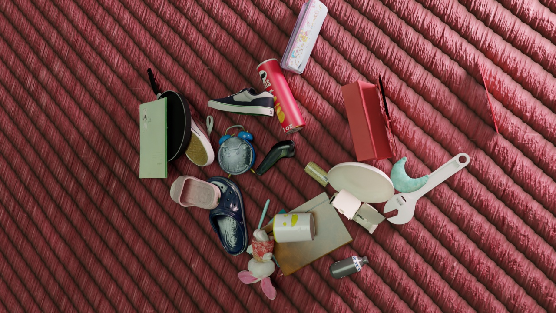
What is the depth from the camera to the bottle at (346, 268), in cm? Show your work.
Edge pixels: (329, 273), (368, 259)
Physical size parallel to the image plane ≈ 11.5 cm
Size in the image = √((368 − 329)² + (273 − 259)²) = 41 px
Focal length ≈ 400 px
Distance = focal length × physical size ÷ size in the image = 400 × 11.5 ÷ 41 = 112.2 cm
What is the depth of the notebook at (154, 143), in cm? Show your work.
Edge pixels: (154, 100), (154, 178)
Physical size parallel to the image plane ≈ 25.4 cm
Size in the image = 178 − 100 = 78 px
Distance = focal length × physical size ÷ size in the image = 400 × 25.4 ÷ 78 = 130.3 cm
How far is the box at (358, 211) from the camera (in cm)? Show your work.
Edge pixels: (333, 195), (378, 224)
Physical size parallel to the image plane ≈ 14.2 cm
Size in the image = √((378 − 333)² + (224 − 195)²) = 54 px
Distance = focal length × physical size ÷ size in the image = 400 × 14.2 ÷ 54 = 105.2 cm
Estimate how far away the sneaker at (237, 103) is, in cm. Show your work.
Edge pixels: (207, 101), (273, 106)
Physical size parallel to the image plane ≈ 20.1 cm
Size in the image = √((273 − 207)² + (106 − 101)²) = 66 px
Distance = focal length × physical size ÷ size in the image = 400 × 20.1 ÷ 66 = 121.8 cm
